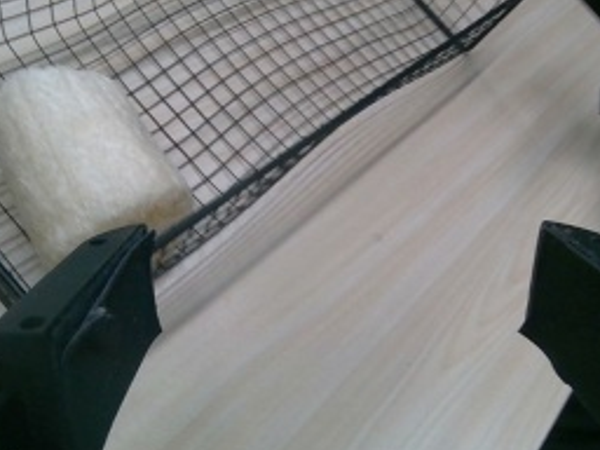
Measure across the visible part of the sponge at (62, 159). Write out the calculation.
Actual size ~ 5.6 cm
Edge pixels: (5, 179), (147, 131)
Size in the image = sqrt((147 - 5)**2 + (179 - 131)**2) = 150 px
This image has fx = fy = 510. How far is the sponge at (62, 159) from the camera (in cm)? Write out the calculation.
Distance = focal length * actual size / size in the image = 510 * 5.6 / 150 = 19.0 cm
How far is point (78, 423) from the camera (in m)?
0.07
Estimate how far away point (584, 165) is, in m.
0.41
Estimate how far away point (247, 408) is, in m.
0.24
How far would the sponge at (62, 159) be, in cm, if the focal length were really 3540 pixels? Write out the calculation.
Distance = focal length * actual size / size in the image = 3540 * 5.6 / 150 = 132.2 cm
